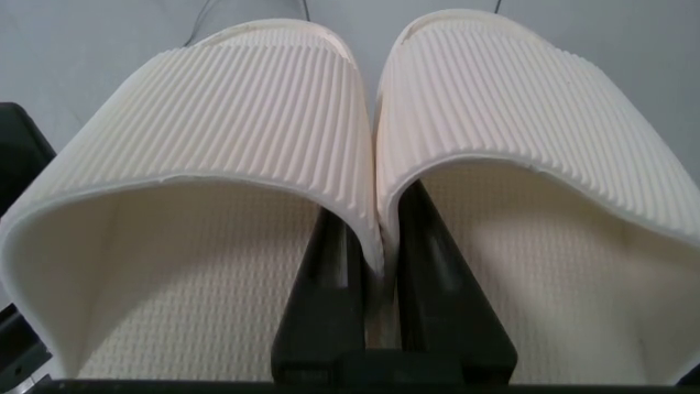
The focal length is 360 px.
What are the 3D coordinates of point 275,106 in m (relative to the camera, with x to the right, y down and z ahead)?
(-0.022, -0.027, 0.105)

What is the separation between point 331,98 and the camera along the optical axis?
0.375ft

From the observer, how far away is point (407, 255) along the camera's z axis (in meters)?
0.09

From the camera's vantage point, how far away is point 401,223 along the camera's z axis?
0.10m

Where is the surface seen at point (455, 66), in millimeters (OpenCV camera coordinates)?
(36, -44, 122)

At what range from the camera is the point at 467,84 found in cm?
11.2

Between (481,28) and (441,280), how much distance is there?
0.12 meters

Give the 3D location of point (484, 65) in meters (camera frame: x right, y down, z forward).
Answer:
(0.045, -0.044, 0.120)

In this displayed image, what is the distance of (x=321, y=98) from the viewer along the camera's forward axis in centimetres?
11.3

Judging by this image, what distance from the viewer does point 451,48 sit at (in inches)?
5.17

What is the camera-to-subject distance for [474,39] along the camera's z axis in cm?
13.6

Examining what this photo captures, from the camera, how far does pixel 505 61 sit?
0.12 metres

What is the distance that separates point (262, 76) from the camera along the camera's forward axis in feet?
0.38
